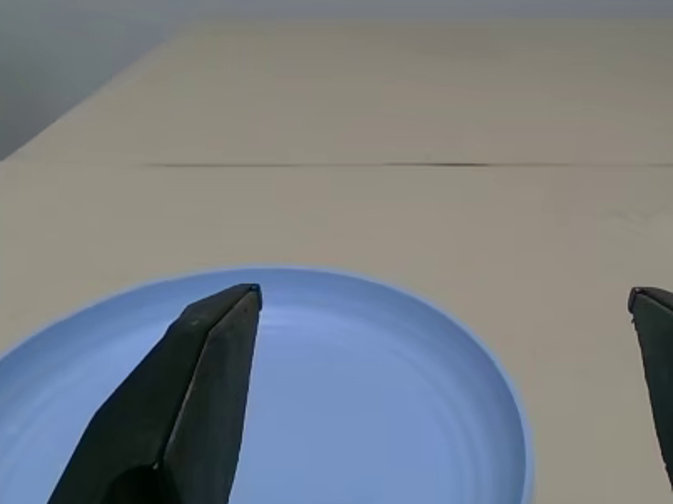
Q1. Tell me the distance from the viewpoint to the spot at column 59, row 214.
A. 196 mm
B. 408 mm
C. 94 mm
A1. B

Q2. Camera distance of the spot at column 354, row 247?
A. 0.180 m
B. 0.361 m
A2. B

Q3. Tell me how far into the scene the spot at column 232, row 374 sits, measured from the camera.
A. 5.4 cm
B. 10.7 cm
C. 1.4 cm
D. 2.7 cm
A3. B

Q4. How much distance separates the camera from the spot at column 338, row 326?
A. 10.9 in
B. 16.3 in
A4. A

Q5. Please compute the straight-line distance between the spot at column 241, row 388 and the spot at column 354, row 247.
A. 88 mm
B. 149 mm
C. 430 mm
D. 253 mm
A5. D

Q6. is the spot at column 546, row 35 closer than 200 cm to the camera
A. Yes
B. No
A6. A

